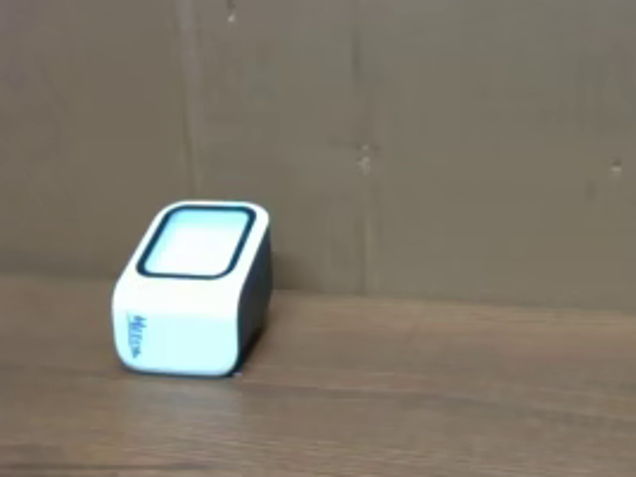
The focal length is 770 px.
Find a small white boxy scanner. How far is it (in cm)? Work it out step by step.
Position in the image: (195, 278)
Endpoints: (115, 289), (271, 289)
Size in the image = 271 − 115 = 156 px
Actual size ≈ 11.1 cm
Distance = focal length × actual size ÷ size in the image = 770 × 11.1 ÷ 156 = 54.8 cm
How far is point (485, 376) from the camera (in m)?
0.52
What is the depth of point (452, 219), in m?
0.61
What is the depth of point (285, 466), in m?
0.43
